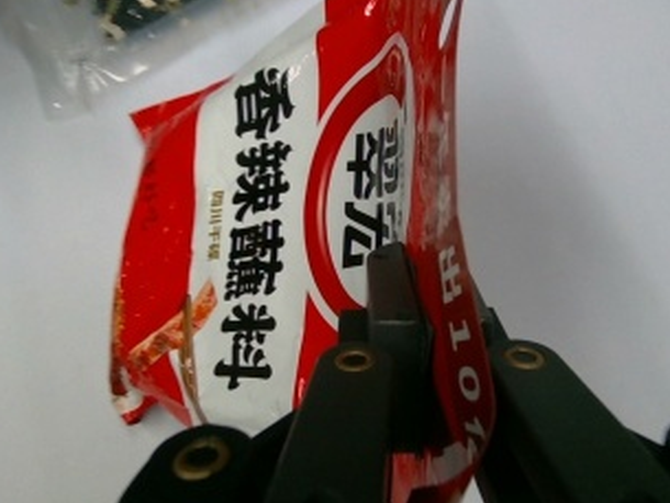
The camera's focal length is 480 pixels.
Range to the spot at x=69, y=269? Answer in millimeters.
239 mm

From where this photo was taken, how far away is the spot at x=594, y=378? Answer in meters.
0.192 m

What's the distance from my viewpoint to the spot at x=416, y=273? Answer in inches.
3.6 in

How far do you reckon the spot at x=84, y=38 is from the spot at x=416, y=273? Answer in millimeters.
251 mm

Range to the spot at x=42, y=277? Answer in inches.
9.4 in

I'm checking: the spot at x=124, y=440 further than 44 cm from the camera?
No

